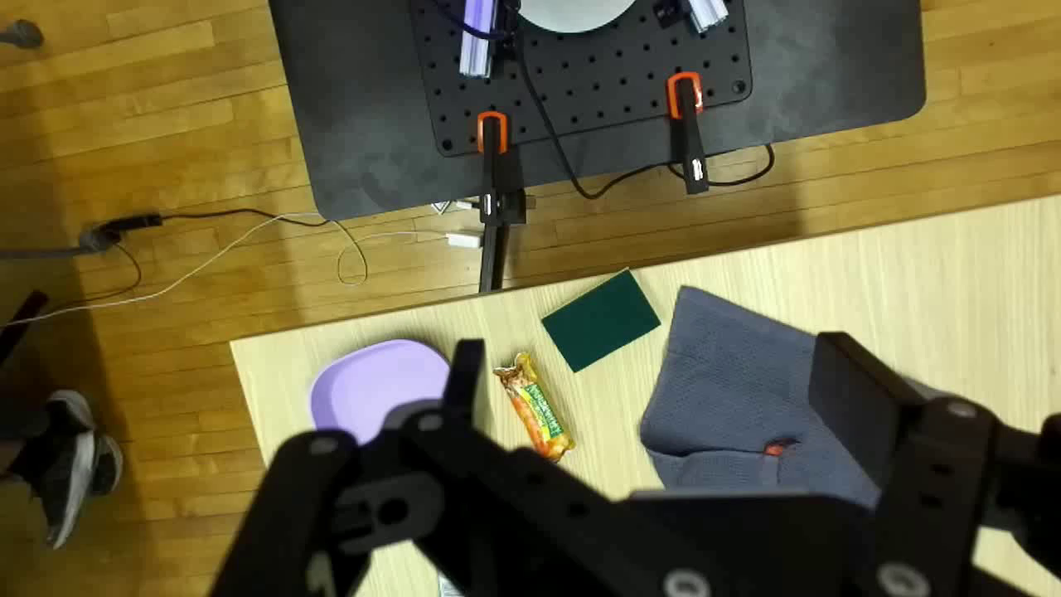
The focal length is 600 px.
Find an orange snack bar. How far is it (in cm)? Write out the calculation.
Pixel: (535, 409)
Edge pixels: (511, 361), (561, 457)
Size in the image = sqrt((561 - 511)^2 + (457 - 361)^2) = 108 px
Physical size: about 12.1 cm
Distance from the camera = focal length * physical size / size in the image = 600 * 12.1 / 108 = 67.2 cm
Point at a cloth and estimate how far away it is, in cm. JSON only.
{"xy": [725, 381], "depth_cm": 65.0}
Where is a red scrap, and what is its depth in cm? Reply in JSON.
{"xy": [775, 448], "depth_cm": 65.3}
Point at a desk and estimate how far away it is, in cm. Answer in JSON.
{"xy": [953, 274], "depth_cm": 60.1}
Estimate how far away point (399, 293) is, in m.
1.448
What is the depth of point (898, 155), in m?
1.236
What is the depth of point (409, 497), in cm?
10.6
